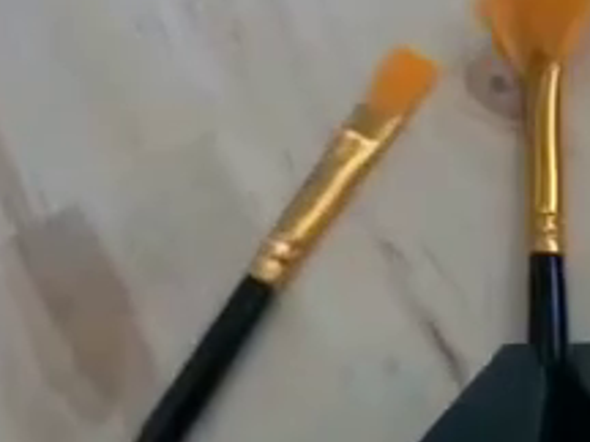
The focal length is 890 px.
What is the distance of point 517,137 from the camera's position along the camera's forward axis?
0.407 ft

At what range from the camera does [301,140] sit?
134mm

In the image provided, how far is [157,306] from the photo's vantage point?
12.9 cm

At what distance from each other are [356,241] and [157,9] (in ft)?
0.181

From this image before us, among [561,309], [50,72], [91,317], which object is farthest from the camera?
[50,72]

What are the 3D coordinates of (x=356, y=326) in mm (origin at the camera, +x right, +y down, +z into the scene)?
(8, 14, 119)

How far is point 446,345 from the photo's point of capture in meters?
0.114

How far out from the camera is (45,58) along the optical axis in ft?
0.504

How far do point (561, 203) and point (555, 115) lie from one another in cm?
1.4

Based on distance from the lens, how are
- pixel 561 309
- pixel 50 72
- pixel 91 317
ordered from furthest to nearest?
pixel 50 72 → pixel 91 317 → pixel 561 309

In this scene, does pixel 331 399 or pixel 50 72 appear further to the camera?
pixel 50 72

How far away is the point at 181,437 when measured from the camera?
0.389 feet

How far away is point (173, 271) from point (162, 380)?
0.051 ft

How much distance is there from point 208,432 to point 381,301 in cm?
2.8

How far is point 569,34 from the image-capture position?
5.00 inches

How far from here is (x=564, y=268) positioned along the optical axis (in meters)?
0.113

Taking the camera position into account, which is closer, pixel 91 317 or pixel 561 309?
pixel 561 309

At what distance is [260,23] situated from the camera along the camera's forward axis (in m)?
0.145

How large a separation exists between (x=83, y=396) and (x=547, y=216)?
0.066m

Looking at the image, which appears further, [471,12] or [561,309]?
[471,12]

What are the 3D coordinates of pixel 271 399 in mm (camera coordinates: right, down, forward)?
(-3, 23, 118)

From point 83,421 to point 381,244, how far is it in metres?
0.045

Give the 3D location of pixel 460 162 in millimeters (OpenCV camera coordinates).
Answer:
(24, -8, 125)
